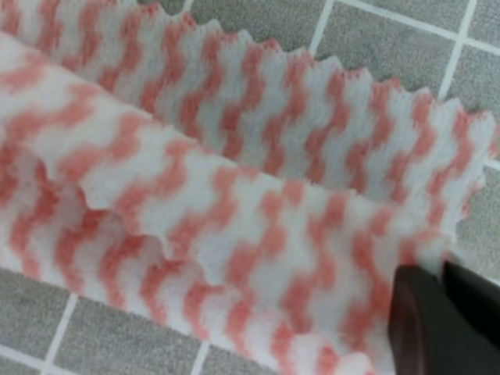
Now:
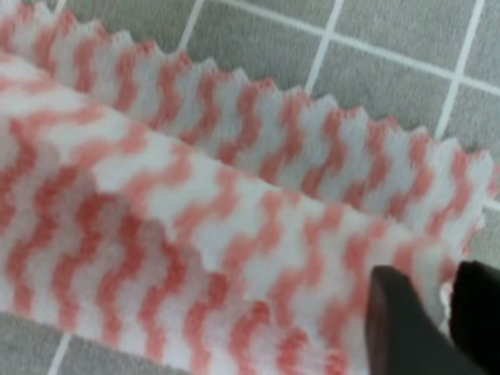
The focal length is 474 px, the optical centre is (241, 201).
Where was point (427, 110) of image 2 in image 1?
[431, 71]
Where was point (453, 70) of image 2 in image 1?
[457, 32]
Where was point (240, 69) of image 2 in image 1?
[244, 30]
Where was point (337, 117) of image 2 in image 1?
[342, 78]
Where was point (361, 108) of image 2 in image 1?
[365, 69]
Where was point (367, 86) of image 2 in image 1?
[371, 47]
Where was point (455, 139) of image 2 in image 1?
[457, 100]
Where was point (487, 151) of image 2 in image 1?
[489, 112]
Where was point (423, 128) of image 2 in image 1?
[427, 89]
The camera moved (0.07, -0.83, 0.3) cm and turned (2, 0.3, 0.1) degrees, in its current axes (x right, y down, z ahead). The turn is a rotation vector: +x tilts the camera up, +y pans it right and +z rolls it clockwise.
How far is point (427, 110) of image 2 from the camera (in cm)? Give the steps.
Match in image 1: (431, 71)
Lens distortion: small
With the camera's turn undone = (431, 71) rotated by (-2, -0.3, -0.1) degrees = (426, 89)
Disparity in y = 89 - 110 = -21 px
Pixels from centre = 89 - 201 = -112 px
Depth = (focal length × move down - pixels from centre × move ahead) / disparity = (474 × (-0.83) - (-112) × 0.3) / (-21) = (-393.42 - (-33.6)) / (-21) = -359.82 / (-21) = 17.1 cm
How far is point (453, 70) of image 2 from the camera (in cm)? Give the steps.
Match in image 1: (457, 32)
Lens distortion: small
With the camera's turn undone = (457, 32) rotated by (-2, -0.3, -0.1) degrees = (451, 50)
Disparity in y = 50 - 70 = -20 px
Pixels from centre = 50 - 201 = -151 px
Depth = (focal length × move down - pixels from centre × move ahead) / disparity = (474 × (-0.83) - (-151) × 0.3) / (-20) = (-393.42 - (-45.3)) / (-20) = -348.12 / (-20) = 17.4 cm
